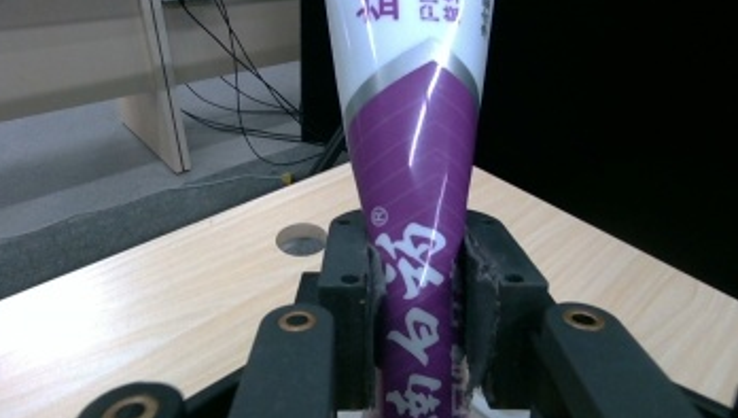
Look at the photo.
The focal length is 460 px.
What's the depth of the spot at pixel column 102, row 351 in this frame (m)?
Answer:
0.325 m
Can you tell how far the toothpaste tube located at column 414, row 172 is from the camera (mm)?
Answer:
85 mm
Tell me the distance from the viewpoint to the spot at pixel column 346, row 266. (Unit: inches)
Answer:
3.1 in
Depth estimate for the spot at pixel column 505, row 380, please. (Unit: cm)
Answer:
7.5 cm
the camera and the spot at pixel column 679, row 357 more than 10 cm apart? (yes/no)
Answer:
Yes
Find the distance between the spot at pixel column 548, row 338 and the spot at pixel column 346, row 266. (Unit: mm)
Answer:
34 mm
